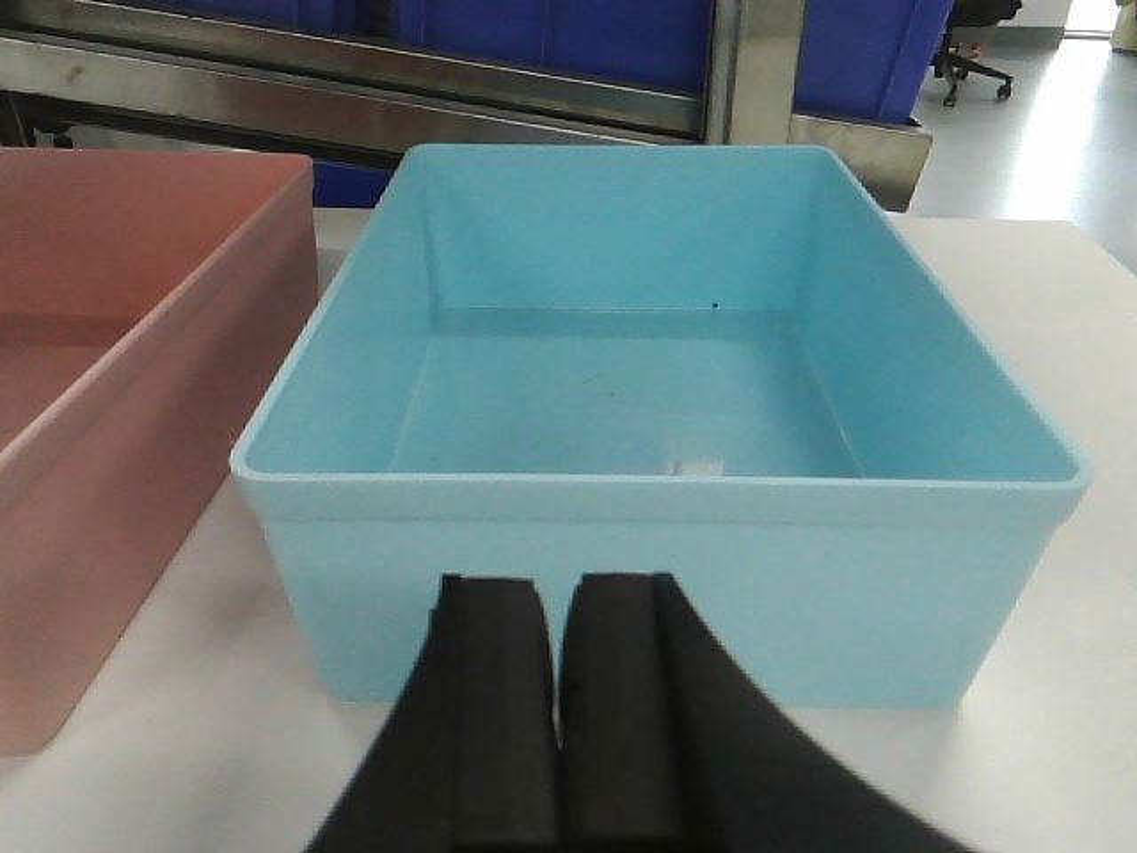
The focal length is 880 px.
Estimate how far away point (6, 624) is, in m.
0.26
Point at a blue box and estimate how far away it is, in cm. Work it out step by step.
Pixel: (675, 535)
Edges: (253, 418), (1061, 431)
Apparent size = sqrt((1061 - 253)**2 + (431 - 418)**2) = 808 px
Real size ~ 23.7 cm
Depth = focal length * real size / apparent size = 880 * 23.7 / 808 = 25.8 cm
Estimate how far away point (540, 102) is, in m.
0.66
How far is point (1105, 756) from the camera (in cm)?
28.8
